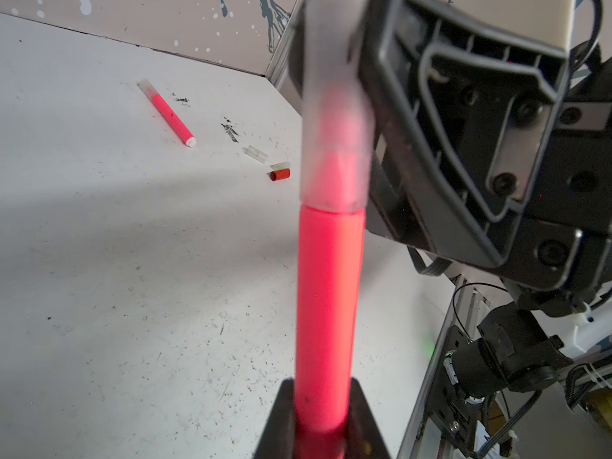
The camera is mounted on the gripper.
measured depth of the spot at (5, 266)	22.5 centimeters
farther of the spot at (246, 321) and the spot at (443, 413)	the spot at (443, 413)
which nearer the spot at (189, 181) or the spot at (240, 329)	the spot at (240, 329)
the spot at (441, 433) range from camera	34.2 centimeters
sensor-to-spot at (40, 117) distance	32.4 centimeters
